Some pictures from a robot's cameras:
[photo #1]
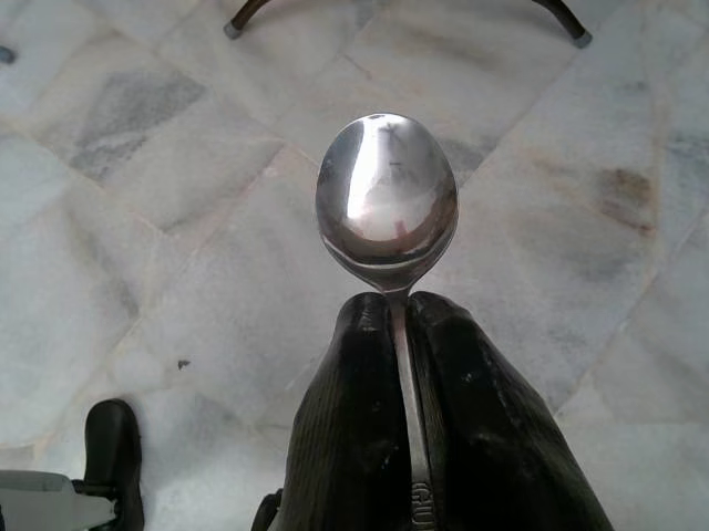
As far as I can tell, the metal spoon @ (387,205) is 10.2 centimetres from the camera.
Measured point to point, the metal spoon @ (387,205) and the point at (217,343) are 64.0 centimetres apart.
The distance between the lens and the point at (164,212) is 74.5 centimetres.
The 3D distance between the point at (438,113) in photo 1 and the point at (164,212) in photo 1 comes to 49.8 centimetres.
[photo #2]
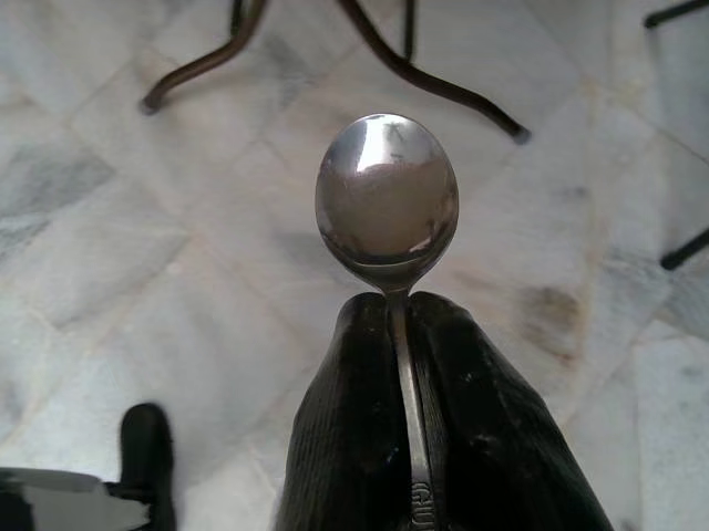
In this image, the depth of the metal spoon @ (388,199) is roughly 10.6 centimetres.
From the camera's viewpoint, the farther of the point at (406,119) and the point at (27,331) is the point at (27,331).
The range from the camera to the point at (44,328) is 69.9 centimetres.
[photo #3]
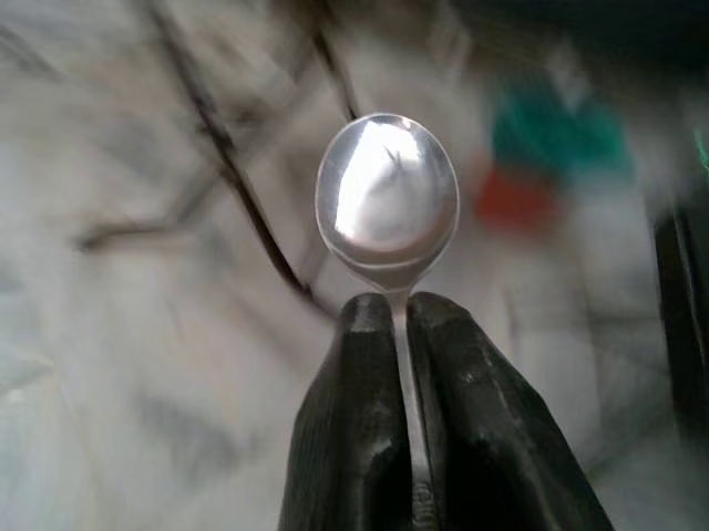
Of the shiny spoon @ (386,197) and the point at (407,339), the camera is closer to the point at (407,339).
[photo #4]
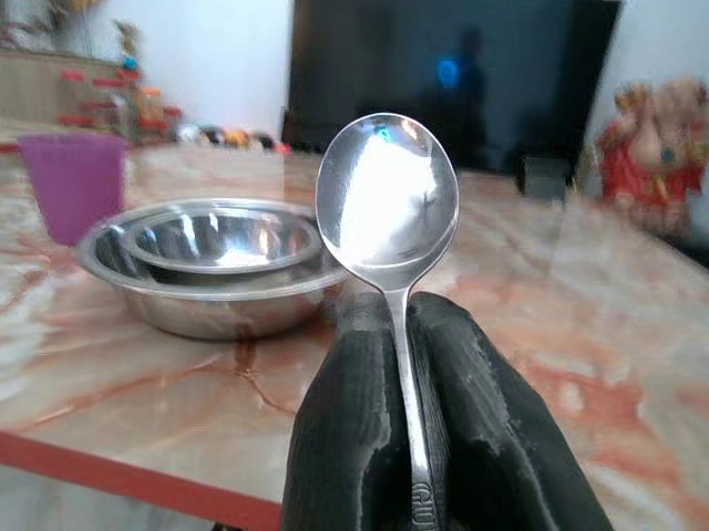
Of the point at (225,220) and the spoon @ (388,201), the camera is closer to the spoon @ (388,201).
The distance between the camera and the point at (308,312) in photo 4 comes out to 27.2 centimetres.
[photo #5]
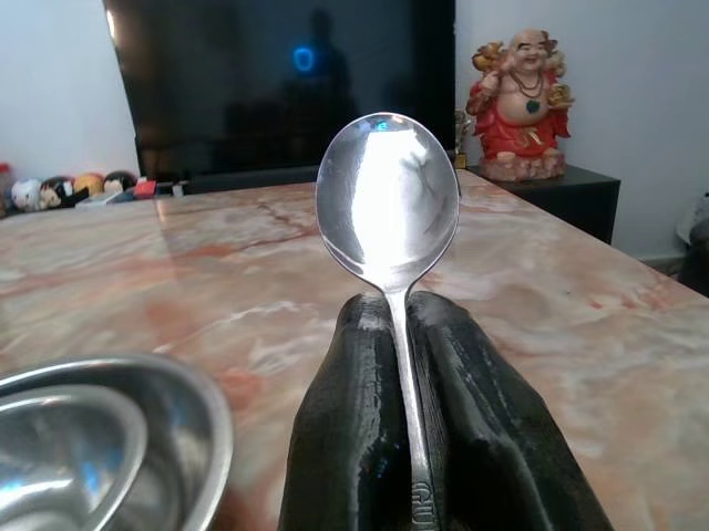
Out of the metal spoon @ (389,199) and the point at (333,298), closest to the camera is the metal spoon @ (389,199).
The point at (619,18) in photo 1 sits 85.9 centimetres from the camera.
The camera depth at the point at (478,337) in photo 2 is 7.5 centimetres.
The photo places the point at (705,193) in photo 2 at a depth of 74.5 centimetres.
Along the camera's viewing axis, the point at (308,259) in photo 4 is 28.0 centimetres out.
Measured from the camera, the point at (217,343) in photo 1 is 68.9 centimetres away.
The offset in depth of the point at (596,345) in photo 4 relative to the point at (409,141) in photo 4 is 18.0 centimetres.
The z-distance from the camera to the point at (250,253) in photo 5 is 51.6 centimetres.
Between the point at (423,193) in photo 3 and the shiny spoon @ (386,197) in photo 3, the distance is 1.0 centimetres.
